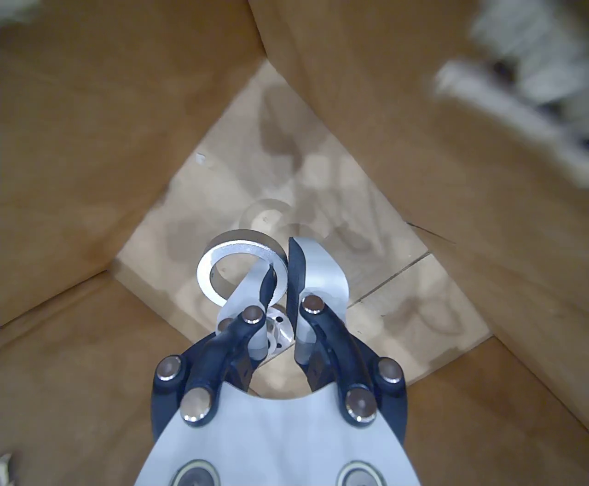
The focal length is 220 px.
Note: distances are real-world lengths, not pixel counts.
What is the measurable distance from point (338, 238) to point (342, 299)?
9.7 cm

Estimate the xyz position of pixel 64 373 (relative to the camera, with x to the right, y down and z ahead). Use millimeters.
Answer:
(-157, 84, 145)

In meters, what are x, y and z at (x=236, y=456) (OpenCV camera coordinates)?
(-0.015, 0.056, 0.059)

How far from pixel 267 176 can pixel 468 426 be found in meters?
0.259

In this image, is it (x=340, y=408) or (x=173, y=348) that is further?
(x=173, y=348)

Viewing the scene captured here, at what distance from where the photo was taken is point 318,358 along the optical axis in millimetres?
81

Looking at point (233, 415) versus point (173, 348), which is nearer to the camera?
point (233, 415)

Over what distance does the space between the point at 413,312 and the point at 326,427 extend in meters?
0.168

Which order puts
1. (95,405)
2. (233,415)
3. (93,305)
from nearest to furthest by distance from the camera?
(233,415) < (95,405) < (93,305)

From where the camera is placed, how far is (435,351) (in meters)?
0.211

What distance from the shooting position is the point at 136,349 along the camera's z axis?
0.189m

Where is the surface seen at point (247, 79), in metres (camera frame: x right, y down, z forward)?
(-0.031, -0.119, 0.149)

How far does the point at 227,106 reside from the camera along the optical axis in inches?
6.15

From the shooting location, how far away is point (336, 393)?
2.69 inches

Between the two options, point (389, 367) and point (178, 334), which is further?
point (178, 334)

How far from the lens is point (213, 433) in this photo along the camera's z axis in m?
0.061

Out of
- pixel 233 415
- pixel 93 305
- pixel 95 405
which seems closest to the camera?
pixel 233 415

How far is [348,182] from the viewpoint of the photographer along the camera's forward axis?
167 mm

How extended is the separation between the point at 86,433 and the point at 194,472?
0.145m

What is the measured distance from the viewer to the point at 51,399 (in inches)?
5.18

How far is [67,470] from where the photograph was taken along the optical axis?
0.385 feet

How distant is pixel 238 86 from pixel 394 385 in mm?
187
